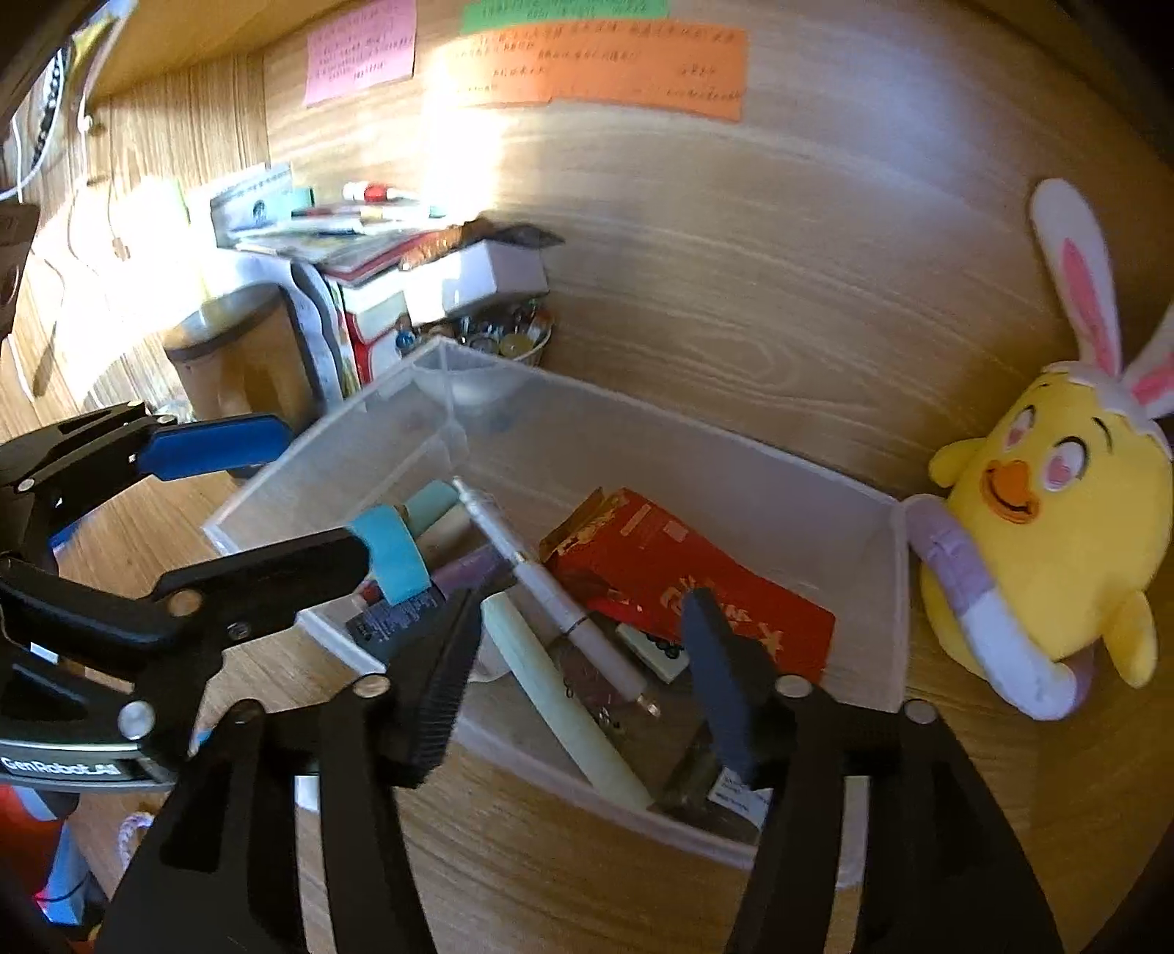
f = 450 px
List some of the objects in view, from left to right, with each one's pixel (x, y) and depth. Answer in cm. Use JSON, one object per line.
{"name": "red marker", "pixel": [354, 191], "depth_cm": 29.6}
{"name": "white small box", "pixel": [483, 273], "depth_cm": 24.2}
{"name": "clear plastic storage box", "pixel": [539, 442], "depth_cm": 24.6}
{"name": "white pen", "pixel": [573, 620], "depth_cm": 17.4}
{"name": "pale green tube", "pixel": [587, 745], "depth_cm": 15.0}
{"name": "red packet", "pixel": [633, 563], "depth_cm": 18.7}
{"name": "white small box", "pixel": [667, 661], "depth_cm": 17.5}

